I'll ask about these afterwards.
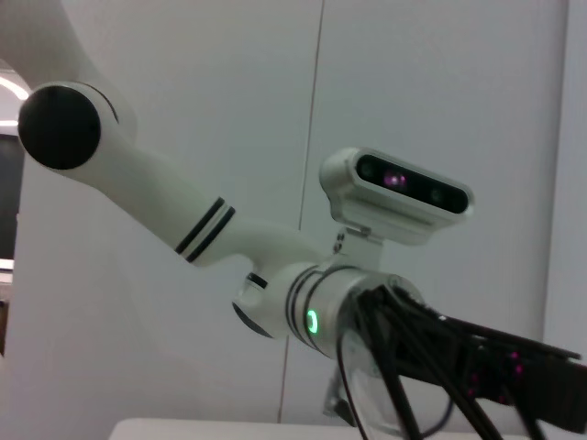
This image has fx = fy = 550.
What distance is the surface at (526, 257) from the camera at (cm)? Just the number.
84.3
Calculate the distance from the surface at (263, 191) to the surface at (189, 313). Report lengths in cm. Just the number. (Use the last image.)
19.8
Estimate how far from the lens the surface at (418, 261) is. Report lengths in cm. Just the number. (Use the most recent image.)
81.4
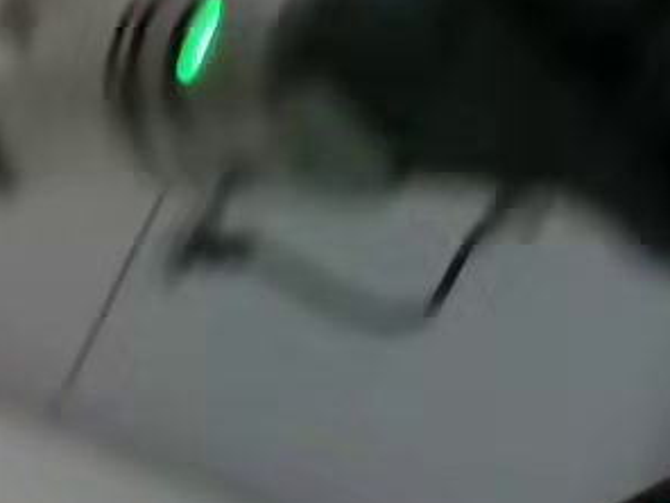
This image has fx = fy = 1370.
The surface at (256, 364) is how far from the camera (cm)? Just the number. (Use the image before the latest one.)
77.7
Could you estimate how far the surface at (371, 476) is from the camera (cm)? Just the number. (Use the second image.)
86.1
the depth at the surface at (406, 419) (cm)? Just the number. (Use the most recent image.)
85.8
